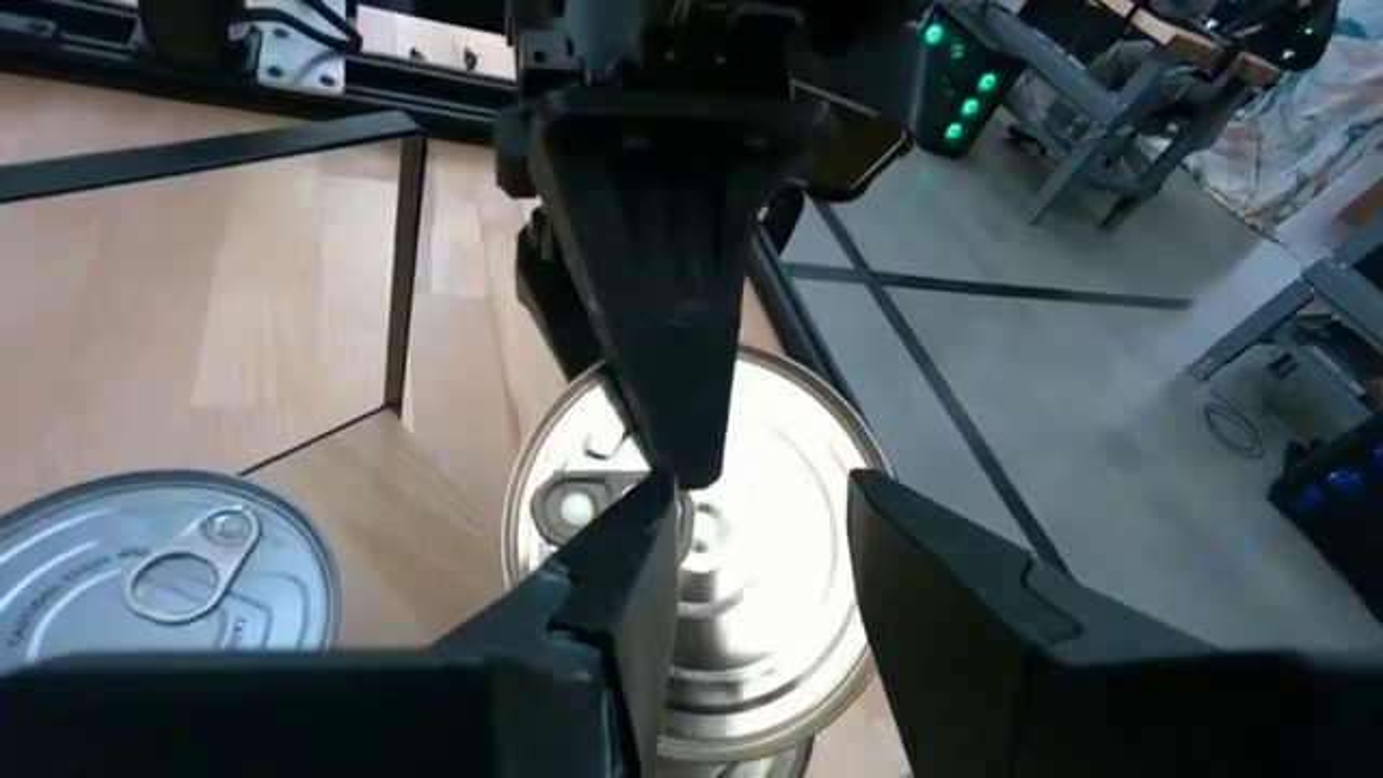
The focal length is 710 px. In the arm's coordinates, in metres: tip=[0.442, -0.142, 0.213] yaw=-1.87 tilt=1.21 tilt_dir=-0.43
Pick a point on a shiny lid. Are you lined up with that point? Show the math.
Shiny lid: pixel (703, 519)
Going straight down, the gripper lands: below the image
Error right in the image ≈ 0.006 m
Error up in the image ≈ 0.026 m
Image right, in the arm's axes = (cos(yaw), sin(yaw)) = (cos(-1.87), sin(-1.87)) = (-0.295, -0.956)
Image up, in the arm's axes = (-sin(yaw), cos(yaw)) = (0.956, -0.295)
Move = error right × image right + error up × image up = 0.006 × (-0.295, -0.956) + 0.026 × (0.956, -0.295) = (0.023, -0.013) m
Goal = tip + move = (0.442, -0.142) + (0.023, -0.013) = (0.465, -0.155) m
Length of the move = √(0.023² + (-0.013)²) = 0.026 m
Lined up (within 0.02 m)? 0.026 ≥ 0.02, so no
